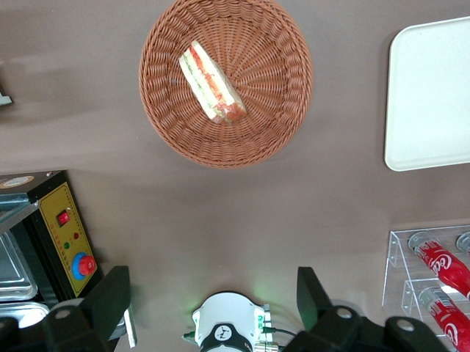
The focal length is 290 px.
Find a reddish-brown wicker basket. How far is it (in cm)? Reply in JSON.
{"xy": [170, 124], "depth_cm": 52.8}
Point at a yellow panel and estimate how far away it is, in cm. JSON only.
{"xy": [65, 235], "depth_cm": 59.1}
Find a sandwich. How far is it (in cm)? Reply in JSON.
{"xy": [212, 82], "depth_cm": 43.3}
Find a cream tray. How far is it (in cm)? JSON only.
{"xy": [432, 95], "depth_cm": 52.7}
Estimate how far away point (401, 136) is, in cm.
55.8
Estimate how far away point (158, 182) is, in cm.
61.3
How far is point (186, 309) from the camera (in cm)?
75.4
